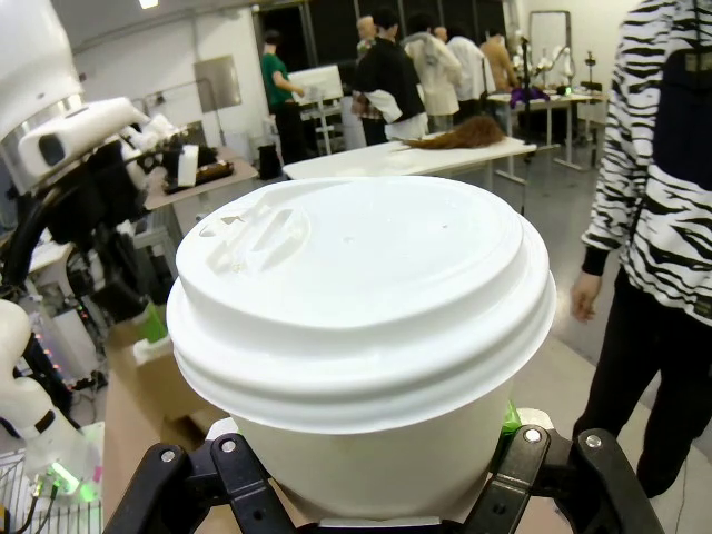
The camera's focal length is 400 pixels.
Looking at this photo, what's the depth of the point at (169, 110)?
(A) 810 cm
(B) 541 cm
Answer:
B
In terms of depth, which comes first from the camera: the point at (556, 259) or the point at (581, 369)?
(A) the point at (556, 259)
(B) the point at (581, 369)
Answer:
B
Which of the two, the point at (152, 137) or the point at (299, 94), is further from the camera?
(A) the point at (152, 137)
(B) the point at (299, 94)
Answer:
B
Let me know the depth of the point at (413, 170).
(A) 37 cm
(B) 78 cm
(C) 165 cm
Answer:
C
